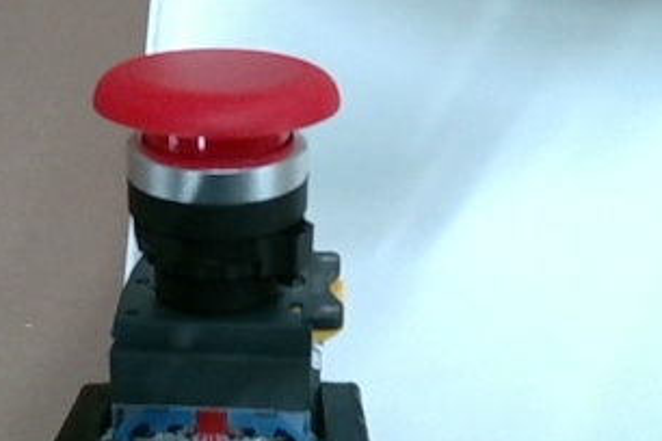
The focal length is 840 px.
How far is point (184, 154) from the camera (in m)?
0.131
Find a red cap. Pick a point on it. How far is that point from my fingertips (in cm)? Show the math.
Where the fingertips would meet: at (218, 427), depth ≈ 16.4 cm
Red cap: at (204, 109), depth ≈ 12.7 cm
Ahead = object depth - fingertip depth = 12.7 - 16.4 = -3.7 cm
Right of the fingertips ≈ 0.0 cm
Down from the fingertips ≈ -6.2 cm
Straight-line distance = sqrt(ahead^2 + right^2 + down^2) = sqrt((-3.7)^2 + 0.0^2 + (-6.2)^2) = 7.2 cm
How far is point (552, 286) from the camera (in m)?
0.303
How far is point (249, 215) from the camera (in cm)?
13.0
